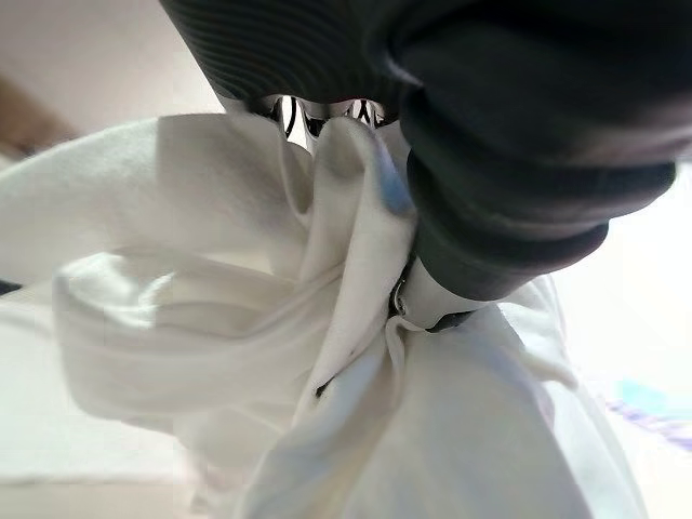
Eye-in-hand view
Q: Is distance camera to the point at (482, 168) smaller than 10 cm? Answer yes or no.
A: Yes.
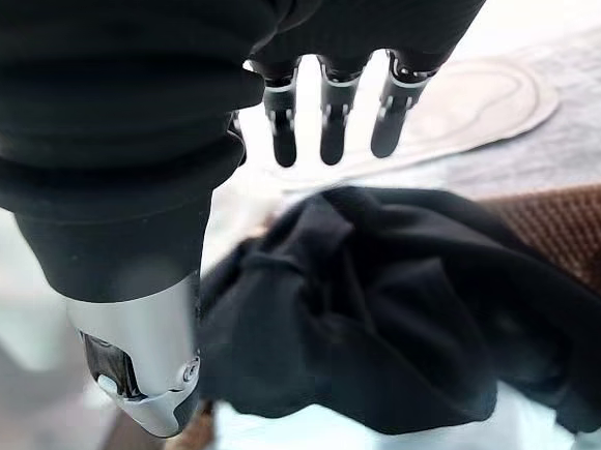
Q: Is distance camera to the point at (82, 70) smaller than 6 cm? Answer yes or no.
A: Yes.
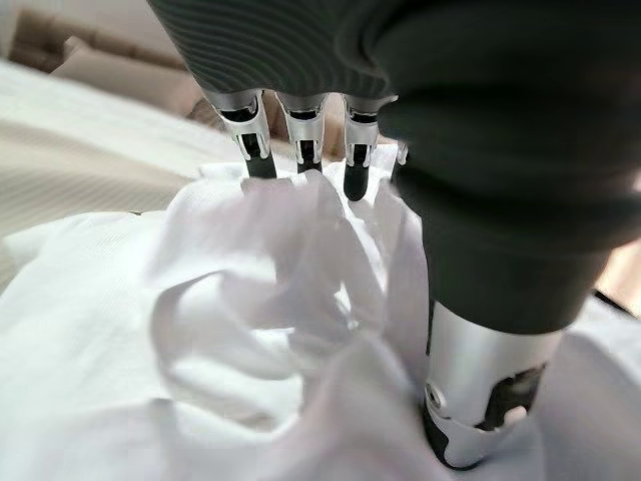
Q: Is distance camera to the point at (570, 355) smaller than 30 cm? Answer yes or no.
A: Yes.
